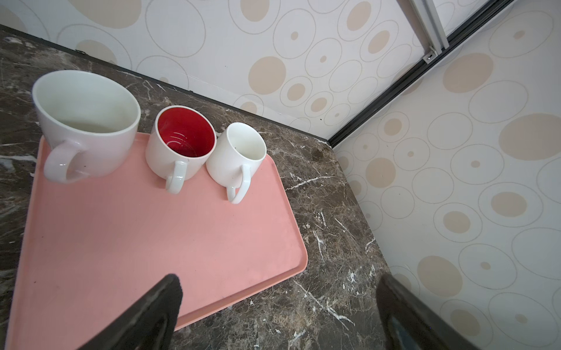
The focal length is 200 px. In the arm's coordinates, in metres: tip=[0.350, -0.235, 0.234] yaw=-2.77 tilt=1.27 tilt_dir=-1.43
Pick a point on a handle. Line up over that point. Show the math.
Handle: pixel (174, 181)
Where the gripper would land: (159, 332)
Error right in the picture ~ -0.049 m, ignoring height (the point only appears right of the landing spot because of the viewpoint)
Error up in the picture ~ 0.147 m
Picture right, in the arm's axes = (cos(yaw), sin(yaw)) = (cos(-2.77), sin(-2.77)) = (-0.932, -0.363)
Picture up, in the arm's axes = (-sin(yaw), cos(yaw)) = (0.363, -0.932)
Move = error right * picture right + error up * picture up = -0.049 * (-0.932, -0.363) + 0.147 * (0.363, -0.932) = (0.099, -0.119) m
Goal = tip + move = (0.350, -0.235) + (0.099, -0.119) = (0.449, -0.354) m
Length of the move = sqrt(0.099**2 + (-0.119)**2) = 0.155 m
Lined up before the move (within 0.02 m)? 0.155 >= 0.02, so no
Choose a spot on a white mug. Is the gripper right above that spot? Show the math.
White mug: pixel (88, 111)
Where the gripper would land: (159, 332)
Error right in the picture ~ -0.164 m
Error up in the picture ~ 0.187 m
Picture right, in the arm's axes = (cos(yaw), sin(yaw)) = (cos(-2.77), sin(-2.77)) = (-0.932, -0.363)
Picture up, in the arm's axes = (-sin(yaw), cos(yaw)) = (0.363, -0.932)
Move = error right * picture right + error up * picture up = -0.164 * (-0.932, -0.363) + 0.187 * (0.363, -0.932) = (0.221, -0.115) m
Goal = tip + move = (0.350, -0.235) + (0.221, -0.115) = (0.571, -0.350) m
Length of the move = sqrt(0.221**2 + (-0.115)**2) = 0.249 m
Lined up (within 0.02 m)? 0.249 >= 0.02, so no
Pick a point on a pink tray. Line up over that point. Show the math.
Pink tray: pixel (112, 232)
Where the gripper would land: (159, 332)
Error right in the picture ~ -0.088 m
Error up in the picture ~ 0.089 m
Picture right, in the arm's axes = (cos(yaw), sin(yaw)) = (cos(-2.77), sin(-2.77)) = (-0.932, -0.363)
Picture up, in the arm's axes = (-sin(yaw), cos(yaw)) = (0.363, -0.932)
Move = error right * picture right + error up * picture up = -0.088 * (-0.932, -0.363) + 0.089 * (0.363, -0.932) = (0.114, -0.051) m
Goal = tip + move = (0.350, -0.235) + (0.114, -0.051) = (0.464, -0.286) m
Length of the move = sqrt(0.114**2 + (-0.051)**2) = 0.125 m
Lined up before the move (within 0.02 m)? 0.125 >= 0.02, so no
